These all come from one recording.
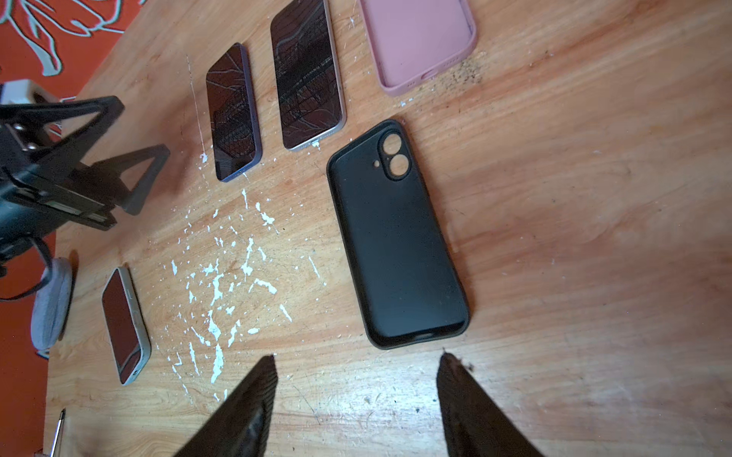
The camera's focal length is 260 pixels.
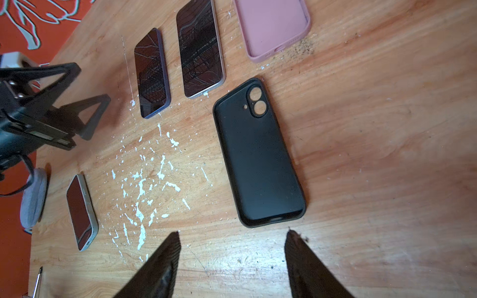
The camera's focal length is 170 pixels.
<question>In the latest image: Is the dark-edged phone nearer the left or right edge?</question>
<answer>Left.</answer>
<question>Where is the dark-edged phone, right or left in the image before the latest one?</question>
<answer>Left.</answer>
